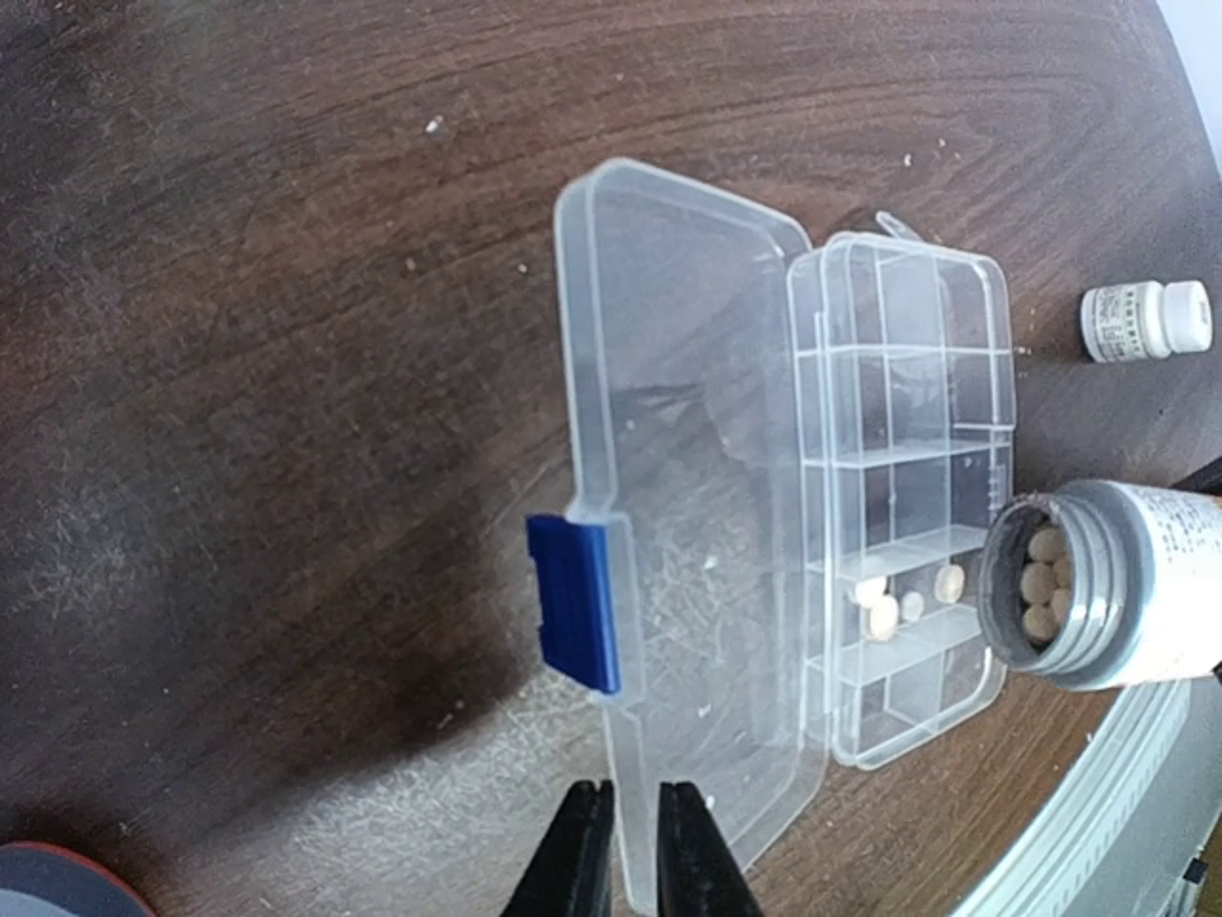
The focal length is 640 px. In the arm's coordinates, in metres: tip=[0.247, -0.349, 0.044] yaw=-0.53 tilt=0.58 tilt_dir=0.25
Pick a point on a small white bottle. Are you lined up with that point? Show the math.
Small white bottle: pixel (1148, 319)
Spot straight below the gripper: (560, 729)
Gap right in the image ~ 0.205 m
Gap up in the image ~ 0.109 m
Image right, in the arm's axes = (cos(yaw), sin(yaw)) = (cos(-0.53), sin(-0.53)) = (0.863, -0.506)
Image up, in the arm's axes = (-sin(yaw), cos(yaw)) = (0.506, 0.863)
Move = gap right * image right + gap up * image up = 0.205 * (0.863, -0.506) + 0.109 * (0.506, 0.863) = (0.232, -0.010) m
Target = tip + move = (0.247, -0.349) + (0.232, -0.010) = (0.479, -0.359) m
Length of the move = sqrt(0.232**2 + (-0.010)**2) = 0.232 m
Lined up (within 0.02 m)? 0.232 >= 0.02, so no
